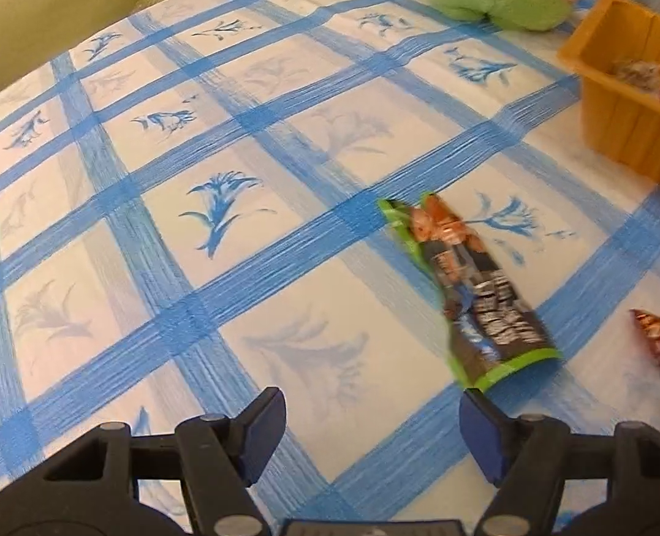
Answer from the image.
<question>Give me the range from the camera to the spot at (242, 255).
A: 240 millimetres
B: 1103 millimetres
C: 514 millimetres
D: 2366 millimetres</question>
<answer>A</answer>
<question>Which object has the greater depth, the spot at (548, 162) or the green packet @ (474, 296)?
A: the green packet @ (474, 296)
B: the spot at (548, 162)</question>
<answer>B</answer>
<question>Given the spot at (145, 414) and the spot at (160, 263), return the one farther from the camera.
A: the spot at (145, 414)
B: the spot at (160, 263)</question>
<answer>B</answer>
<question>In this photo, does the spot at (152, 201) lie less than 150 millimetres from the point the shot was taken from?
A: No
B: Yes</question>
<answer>A</answer>
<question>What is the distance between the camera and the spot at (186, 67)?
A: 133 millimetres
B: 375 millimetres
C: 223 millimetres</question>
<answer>B</answer>
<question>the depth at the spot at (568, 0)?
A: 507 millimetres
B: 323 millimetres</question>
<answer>B</answer>
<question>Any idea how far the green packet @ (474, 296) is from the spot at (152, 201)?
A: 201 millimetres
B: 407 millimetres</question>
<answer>A</answer>
